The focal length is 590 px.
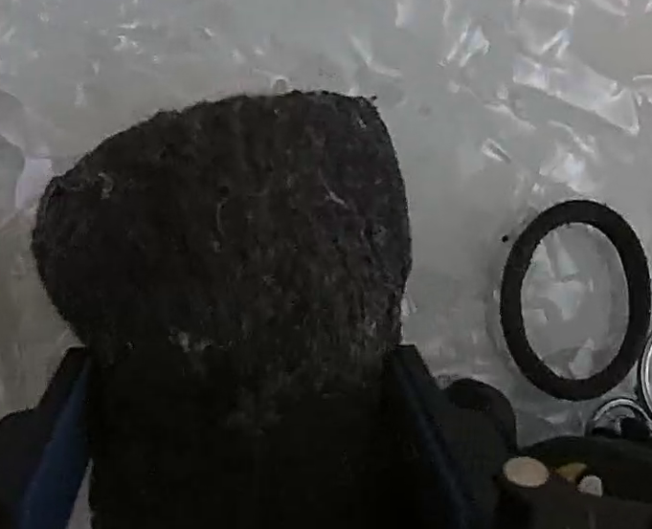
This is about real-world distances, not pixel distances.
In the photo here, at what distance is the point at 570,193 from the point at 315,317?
7.2cm

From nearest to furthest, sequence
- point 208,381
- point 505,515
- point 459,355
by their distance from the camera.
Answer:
point 505,515 < point 208,381 < point 459,355

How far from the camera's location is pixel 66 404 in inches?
3.67

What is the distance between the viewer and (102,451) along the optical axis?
10.5 cm

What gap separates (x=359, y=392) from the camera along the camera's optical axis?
0.354 feet

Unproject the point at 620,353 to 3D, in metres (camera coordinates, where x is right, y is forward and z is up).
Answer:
(0.073, 0.130, -0.023)

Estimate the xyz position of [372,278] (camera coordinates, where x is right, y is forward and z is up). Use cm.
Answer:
(0.9, 11.3, -0.3)

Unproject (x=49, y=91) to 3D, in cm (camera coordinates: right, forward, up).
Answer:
(-6.5, 12.4, 4.1)

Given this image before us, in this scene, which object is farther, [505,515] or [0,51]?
[0,51]

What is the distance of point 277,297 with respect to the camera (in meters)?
0.106

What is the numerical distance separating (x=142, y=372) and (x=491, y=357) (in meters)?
0.075

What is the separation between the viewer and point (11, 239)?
0.120 m

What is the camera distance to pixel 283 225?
0.109 m

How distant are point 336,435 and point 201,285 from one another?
3.7cm

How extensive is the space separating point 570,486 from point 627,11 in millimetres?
131

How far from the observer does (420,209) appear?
5.12 inches

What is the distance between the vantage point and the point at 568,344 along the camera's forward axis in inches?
5.13

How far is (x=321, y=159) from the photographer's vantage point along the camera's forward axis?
114mm

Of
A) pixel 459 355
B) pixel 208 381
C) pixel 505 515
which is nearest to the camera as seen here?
pixel 505 515

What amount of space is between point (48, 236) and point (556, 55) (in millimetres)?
131

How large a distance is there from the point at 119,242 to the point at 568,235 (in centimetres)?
10.1

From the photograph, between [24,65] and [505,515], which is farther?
[24,65]
